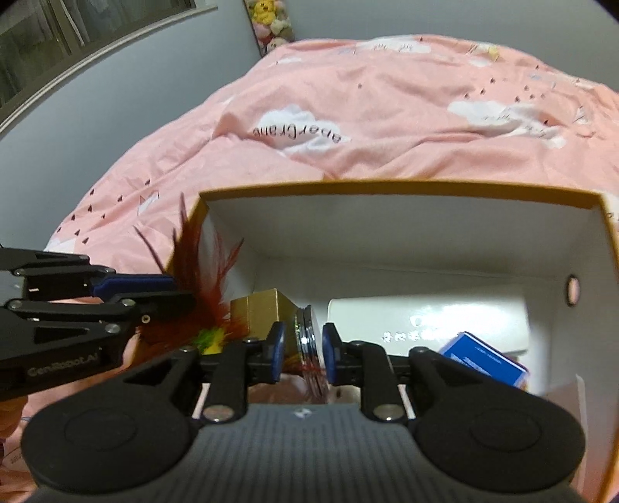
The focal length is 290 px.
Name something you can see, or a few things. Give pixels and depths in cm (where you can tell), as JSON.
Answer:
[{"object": "round metal tin", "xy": [308, 341]}, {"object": "gold block", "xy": [263, 310], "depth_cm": 21.0}, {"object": "cardboard box", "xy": [457, 186], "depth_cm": 13.8}]

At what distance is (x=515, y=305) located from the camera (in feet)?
0.558

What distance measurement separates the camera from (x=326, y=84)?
1.363 ft

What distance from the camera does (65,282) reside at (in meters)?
0.127

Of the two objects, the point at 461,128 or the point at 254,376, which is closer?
the point at 254,376

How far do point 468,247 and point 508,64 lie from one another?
31.84 inches

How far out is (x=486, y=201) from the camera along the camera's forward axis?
0.139 meters

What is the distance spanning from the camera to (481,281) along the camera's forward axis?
0.680ft

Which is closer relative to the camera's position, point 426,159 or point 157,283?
point 157,283

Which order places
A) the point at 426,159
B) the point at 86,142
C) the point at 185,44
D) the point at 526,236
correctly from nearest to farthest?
the point at 526,236 → the point at 426,159 → the point at 86,142 → the point at 185,44

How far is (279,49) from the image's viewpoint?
0.853m

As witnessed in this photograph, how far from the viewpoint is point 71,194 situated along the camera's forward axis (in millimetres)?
965

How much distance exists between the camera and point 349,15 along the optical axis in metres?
1.313

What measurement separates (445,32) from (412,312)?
1.826 meters

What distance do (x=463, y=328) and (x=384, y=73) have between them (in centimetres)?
42.5

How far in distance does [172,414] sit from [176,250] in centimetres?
16.5

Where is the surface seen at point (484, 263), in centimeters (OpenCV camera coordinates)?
(13.8, 0.3, 19.5)

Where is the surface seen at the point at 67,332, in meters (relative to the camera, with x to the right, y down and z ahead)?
(-0.097, 0.029, 0.085)
